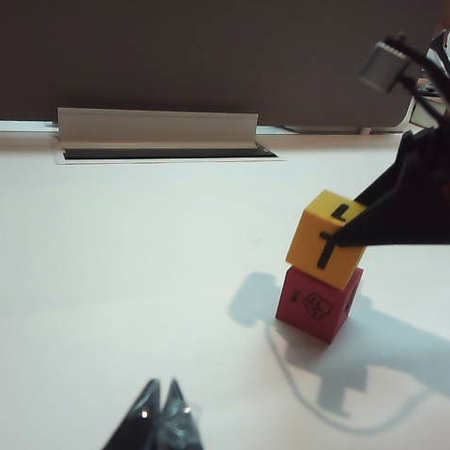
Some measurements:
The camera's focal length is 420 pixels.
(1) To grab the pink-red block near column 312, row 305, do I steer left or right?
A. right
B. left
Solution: A
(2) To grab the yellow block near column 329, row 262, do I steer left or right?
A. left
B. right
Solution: B
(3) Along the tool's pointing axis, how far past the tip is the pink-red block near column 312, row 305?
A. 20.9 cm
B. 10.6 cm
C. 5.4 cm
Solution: A
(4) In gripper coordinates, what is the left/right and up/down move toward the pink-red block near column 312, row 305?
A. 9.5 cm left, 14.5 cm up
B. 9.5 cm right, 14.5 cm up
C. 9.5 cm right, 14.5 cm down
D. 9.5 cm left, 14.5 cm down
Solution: C
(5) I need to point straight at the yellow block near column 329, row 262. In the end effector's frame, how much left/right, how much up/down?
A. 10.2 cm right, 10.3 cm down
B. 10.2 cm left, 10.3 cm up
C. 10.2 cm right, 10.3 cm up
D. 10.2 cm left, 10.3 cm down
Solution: A
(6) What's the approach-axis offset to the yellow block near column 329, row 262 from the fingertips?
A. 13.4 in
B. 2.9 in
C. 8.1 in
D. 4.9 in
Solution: C
